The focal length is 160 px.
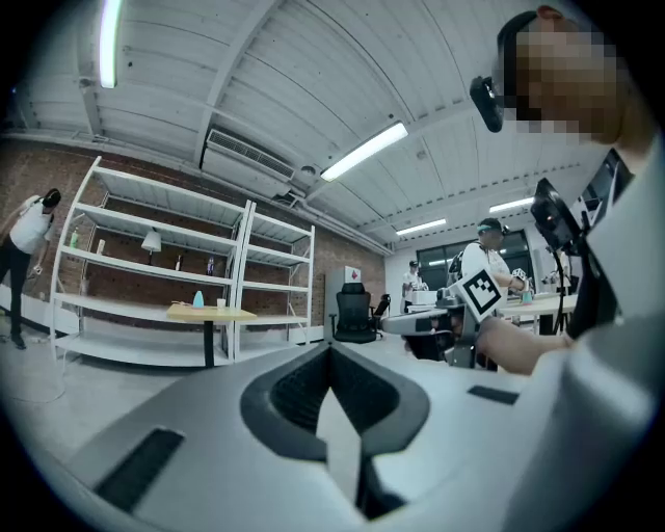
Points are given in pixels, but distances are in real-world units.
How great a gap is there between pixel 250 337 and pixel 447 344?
8.155ft

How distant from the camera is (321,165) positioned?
7.303 feet

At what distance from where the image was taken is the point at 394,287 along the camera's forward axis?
525.1 centimetres

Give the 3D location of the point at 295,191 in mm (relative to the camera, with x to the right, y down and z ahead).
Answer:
(-648, -1279, 2535)

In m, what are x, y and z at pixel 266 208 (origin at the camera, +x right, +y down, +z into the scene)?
(-1.197, -1.028, 2.611)

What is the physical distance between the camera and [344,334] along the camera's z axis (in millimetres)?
1912

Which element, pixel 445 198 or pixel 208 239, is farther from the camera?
pixel 445 198

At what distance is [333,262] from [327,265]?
19.7cm

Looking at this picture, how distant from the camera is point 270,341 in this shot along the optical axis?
2224 millimetres

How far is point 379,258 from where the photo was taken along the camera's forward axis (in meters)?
5.387

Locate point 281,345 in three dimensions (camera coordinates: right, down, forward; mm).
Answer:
(-763, 1184, 2098)

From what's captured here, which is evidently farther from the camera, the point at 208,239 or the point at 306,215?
the point at 306,215

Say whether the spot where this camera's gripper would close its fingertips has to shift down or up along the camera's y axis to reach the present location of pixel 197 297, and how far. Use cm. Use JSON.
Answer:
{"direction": "down", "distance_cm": 19.6}

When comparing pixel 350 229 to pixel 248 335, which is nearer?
pixel 248 335

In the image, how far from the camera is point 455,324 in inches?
7.40

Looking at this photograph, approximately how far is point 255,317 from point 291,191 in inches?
86.71

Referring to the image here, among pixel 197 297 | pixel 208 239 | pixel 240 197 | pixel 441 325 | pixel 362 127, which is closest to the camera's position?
pixel 441 325

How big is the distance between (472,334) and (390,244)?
5.630 meters

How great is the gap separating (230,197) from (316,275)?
2123 millimetres

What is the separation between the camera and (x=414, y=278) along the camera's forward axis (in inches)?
123.99

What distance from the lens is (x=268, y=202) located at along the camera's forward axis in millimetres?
2550

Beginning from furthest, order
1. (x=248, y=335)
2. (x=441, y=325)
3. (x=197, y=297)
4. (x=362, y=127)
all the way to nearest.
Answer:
(x=248, y=335) > (x=362, y=127) > (x=197, y=297) > (x=441, y=325)

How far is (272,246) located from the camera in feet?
8.447

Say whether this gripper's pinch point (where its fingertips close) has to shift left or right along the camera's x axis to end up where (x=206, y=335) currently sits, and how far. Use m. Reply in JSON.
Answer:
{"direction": "left", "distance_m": 1.008}

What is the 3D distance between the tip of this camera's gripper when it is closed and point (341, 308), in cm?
223.4

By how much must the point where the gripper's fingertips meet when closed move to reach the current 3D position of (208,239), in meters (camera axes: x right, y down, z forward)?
(-1.275, -0.316, 1.229)

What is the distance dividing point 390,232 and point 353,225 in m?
1.227
